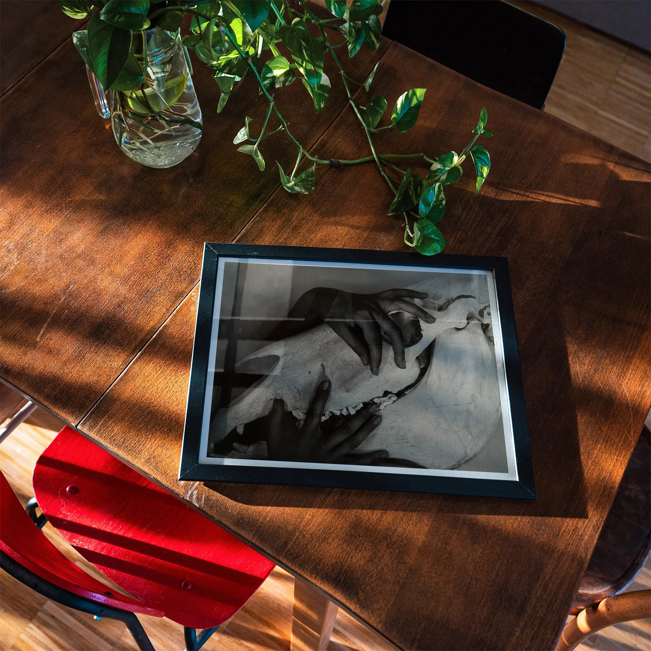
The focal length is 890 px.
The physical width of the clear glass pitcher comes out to 14.0 cm.
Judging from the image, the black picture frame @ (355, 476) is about 43.0 cm long.
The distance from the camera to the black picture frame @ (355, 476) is 109.9 cm.
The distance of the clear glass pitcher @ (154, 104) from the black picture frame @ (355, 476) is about 55.3 cm.
